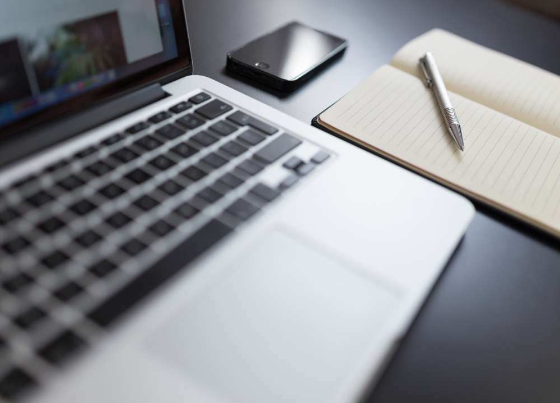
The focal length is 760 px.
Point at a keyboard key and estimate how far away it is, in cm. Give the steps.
Pixel: (159, 272)
Opposite edges: (95, 322), (224, 224)
Apparent span = sqrt((224 - 95)**2 + (322 - 224)**2) = 162 px
Actual span ~ 8.7 cm
Depth = focal length * actual span / apparent span = 760 * 8.7 / 162 = 40.8 cm
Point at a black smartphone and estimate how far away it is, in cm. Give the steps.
Pixel: (285, 55)
Opposite edges: (227, 66), (347, 42)
Apparent span = sqrt((347 - 227)**2 + (66 - 42)**2) = 122 px
Actual span ~ 9.8 cm
Depth = focal length * actual span / apparent span = 760 * 9.8 / 122 = 61.0 cm
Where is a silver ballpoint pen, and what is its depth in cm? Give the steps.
Pixel: (441, 97)
Opposite edges: (424, 55), (463, 149)
Apparent span = sqrt((463 - 424)**2 + (149 - 55)**2) = 102 px
Actual span ~ 7.9 cm
Depth = focal length * actual span / apparent span = 760 * 7.9 / 102 = 58.9 cm
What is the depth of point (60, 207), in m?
0.423
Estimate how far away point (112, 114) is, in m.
0.486
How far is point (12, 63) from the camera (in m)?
0.442
